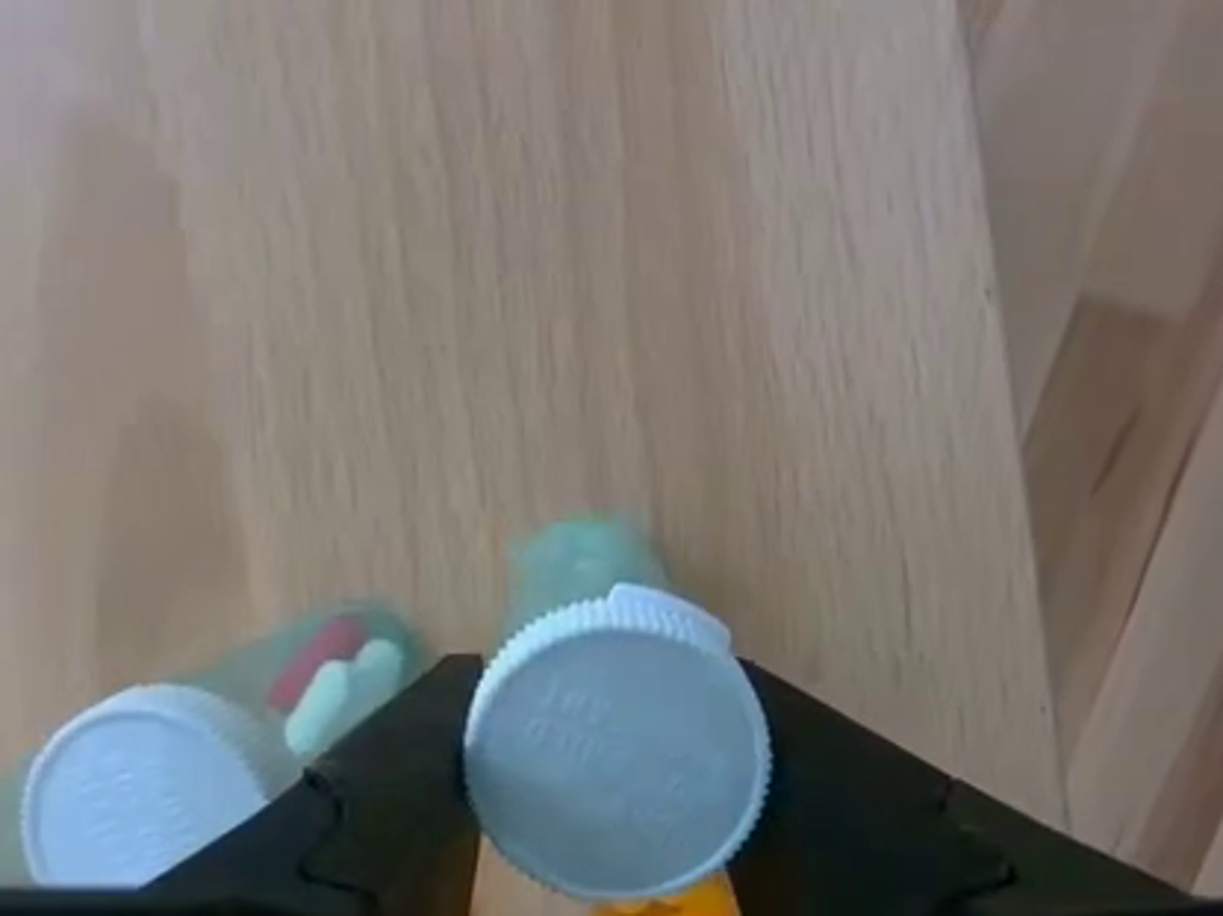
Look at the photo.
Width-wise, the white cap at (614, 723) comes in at 1.0 inches.
